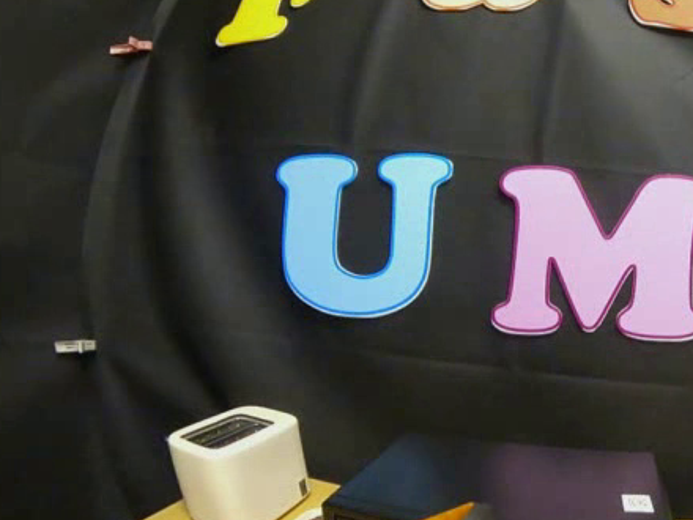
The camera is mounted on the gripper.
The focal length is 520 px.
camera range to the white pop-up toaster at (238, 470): 654 mm
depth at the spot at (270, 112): 987 mm
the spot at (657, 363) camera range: 700 mm
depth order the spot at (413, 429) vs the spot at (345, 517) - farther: The spot at (413, 429)
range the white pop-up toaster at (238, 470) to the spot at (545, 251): 607 mm
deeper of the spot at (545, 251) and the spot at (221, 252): The spot at (221, 252)
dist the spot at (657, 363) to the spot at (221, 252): 827 mm
